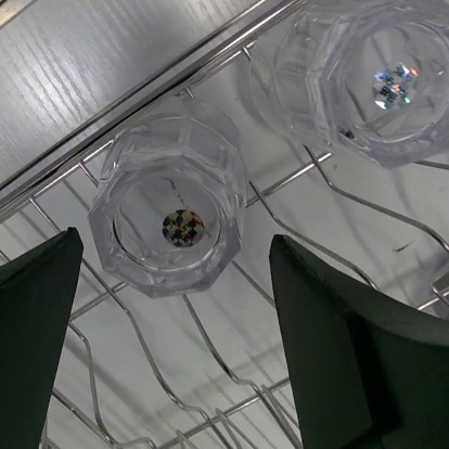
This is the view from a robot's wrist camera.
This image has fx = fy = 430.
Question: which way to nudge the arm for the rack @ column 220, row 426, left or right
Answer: Right.

